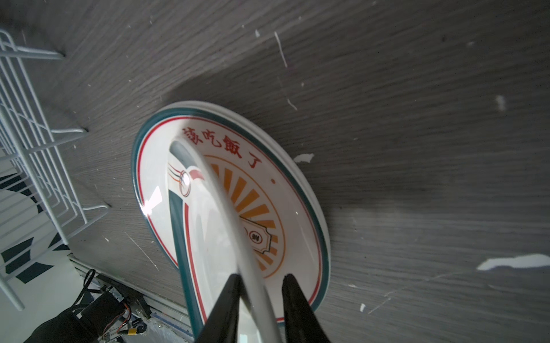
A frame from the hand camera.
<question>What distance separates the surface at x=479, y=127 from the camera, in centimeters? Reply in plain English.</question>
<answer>Close to 7.7 cm.</answer>
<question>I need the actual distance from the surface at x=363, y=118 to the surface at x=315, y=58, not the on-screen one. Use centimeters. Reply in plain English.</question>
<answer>About 3.6 cm.</answer>
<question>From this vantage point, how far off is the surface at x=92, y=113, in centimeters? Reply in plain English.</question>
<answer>Maybe 20.4 cm.</answer>
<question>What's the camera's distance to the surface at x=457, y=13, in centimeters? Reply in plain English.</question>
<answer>It's 6.8 cm away.</answer>
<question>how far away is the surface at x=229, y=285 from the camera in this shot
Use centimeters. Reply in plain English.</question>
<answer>It's roughly 8.3 cm from the lens.</answer>
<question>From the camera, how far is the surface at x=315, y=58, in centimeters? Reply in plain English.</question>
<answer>Around 9.3 cm.</answer>
